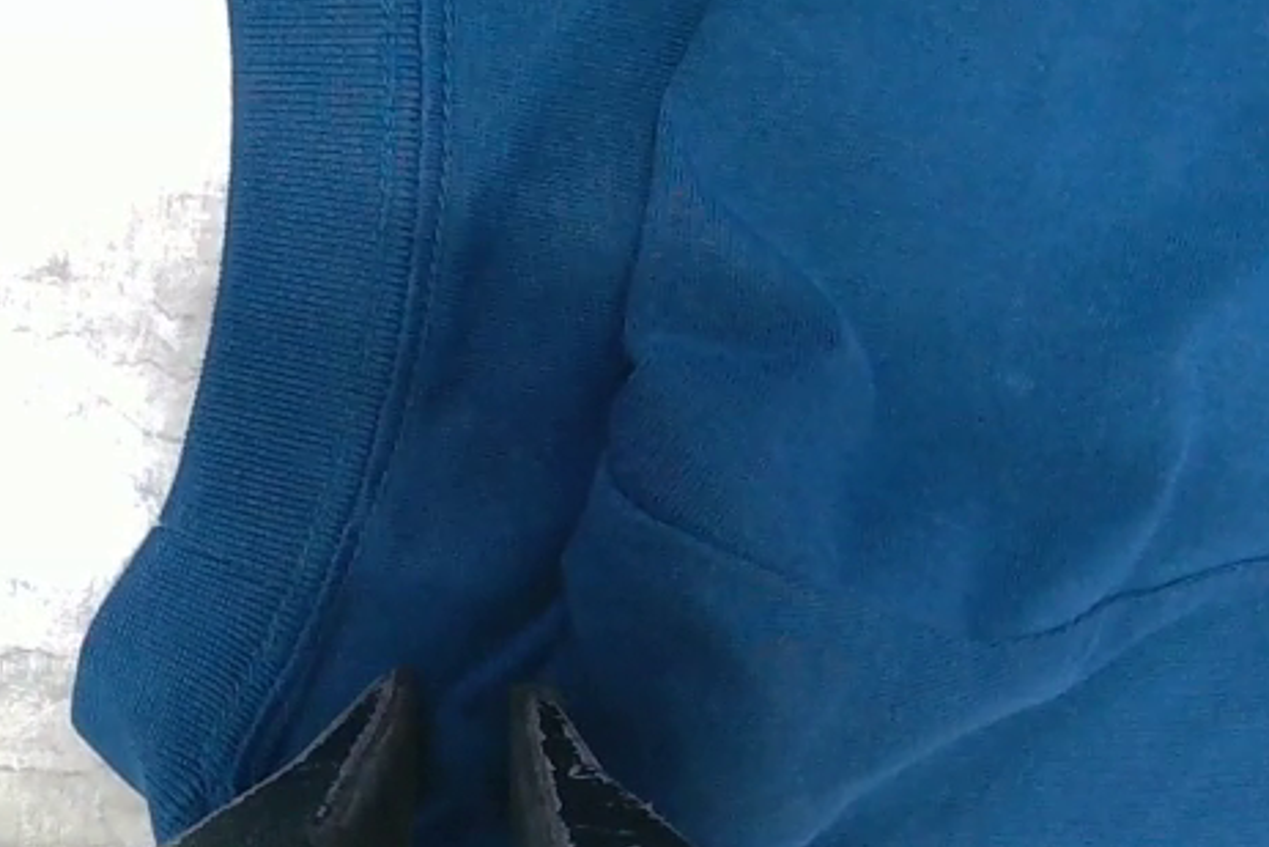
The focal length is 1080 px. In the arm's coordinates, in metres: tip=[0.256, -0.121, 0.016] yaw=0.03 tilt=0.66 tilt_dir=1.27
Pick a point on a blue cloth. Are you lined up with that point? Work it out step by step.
Blue cloth: at (815, 338)
Spot straight below the gripper: (460, 704)
Error right in the image: about 0.047 m
Error up in the image: about 0.050 m
Image right, in the arm's axes = (cos(yaw), sin(yaw)) = (cos(0.03), sin(0.03)) = (1.000, 0.030)
Image up, in the arm's axes = (-sin(yaw), cos(yaw)) = (-0.030, 1.000)
Move = error right * image right + error up * image up = 0.047 * (1.000, 0.030) + 0.050 * (-0.030, 1.000) = (0.045, 0.051) m
Goal = tip + move = (0.256, -0.121) + (0.045, 0.051) = (0.301, -0.070) m
Distance to move = sqrt(0.045^2 + 0.051^2) = 0.068 m
Lined up (within 0.02 m)? 0.068 >= 0.02, so no
